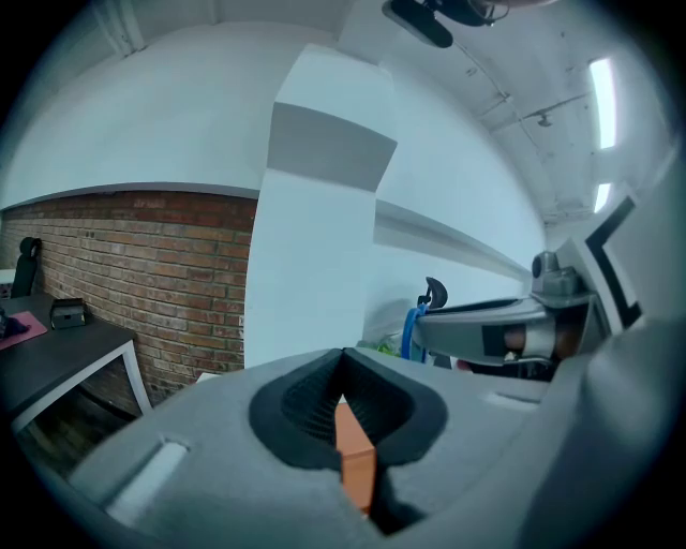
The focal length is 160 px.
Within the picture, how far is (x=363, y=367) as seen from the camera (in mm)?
83

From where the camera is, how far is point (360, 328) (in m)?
0.58

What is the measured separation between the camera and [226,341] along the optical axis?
609 millimetres

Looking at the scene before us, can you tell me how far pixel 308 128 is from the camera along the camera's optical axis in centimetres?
38.5

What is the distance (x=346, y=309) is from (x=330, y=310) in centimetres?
5.9

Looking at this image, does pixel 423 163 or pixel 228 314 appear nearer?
pixel 228 314

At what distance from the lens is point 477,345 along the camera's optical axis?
0.256 ft

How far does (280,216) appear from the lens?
0.49 m

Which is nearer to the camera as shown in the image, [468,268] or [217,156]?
[217,156]

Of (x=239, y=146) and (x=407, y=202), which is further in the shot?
(x=407, y=202)

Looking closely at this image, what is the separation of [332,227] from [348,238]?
0.07m

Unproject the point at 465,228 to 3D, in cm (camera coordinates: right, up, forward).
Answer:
(74.8, 26.3, 83.2)

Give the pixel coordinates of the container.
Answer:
(354, 460)

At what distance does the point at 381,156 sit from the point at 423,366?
608mm

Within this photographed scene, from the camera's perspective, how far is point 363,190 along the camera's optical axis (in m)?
0.57

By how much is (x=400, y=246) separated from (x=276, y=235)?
2.129 ft

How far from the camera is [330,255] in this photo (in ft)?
1.78

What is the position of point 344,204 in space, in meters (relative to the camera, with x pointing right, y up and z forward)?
(0.005, 0.242, 0.551)
